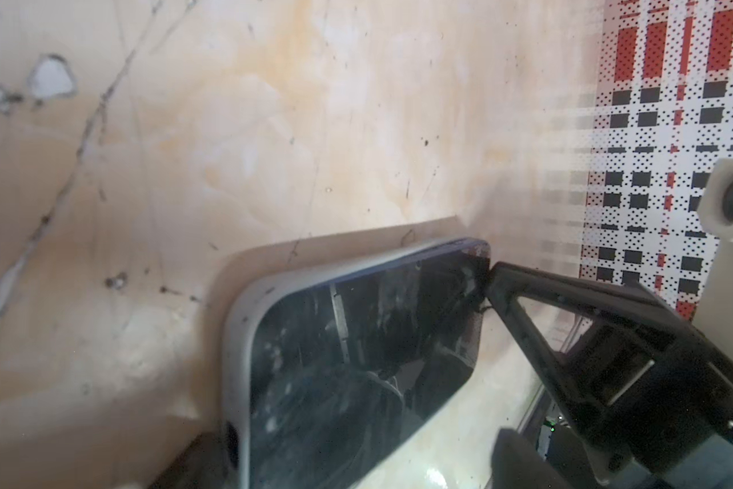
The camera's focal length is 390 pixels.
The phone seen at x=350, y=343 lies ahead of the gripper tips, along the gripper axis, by 3.2 centimeters.
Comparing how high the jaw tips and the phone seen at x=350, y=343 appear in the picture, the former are lower.
